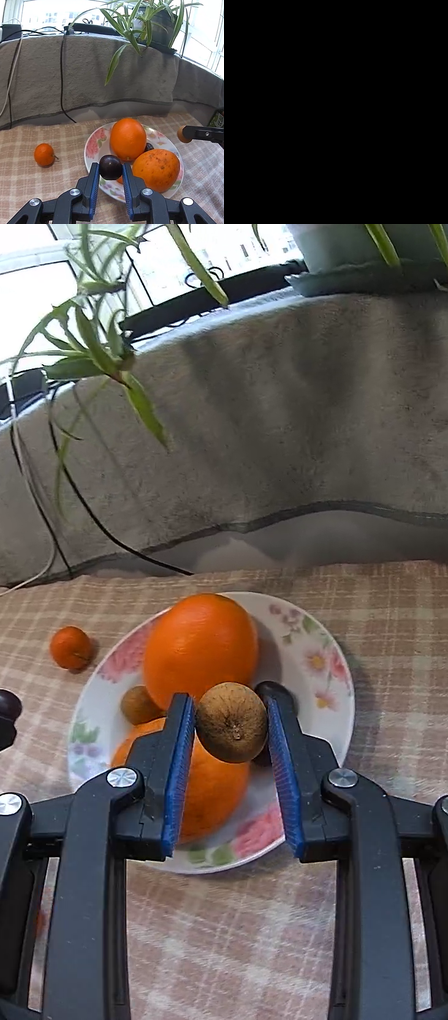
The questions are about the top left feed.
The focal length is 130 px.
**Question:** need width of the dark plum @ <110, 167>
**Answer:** 0.021 m

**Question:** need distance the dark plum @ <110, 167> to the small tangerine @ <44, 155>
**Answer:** 0.131 m

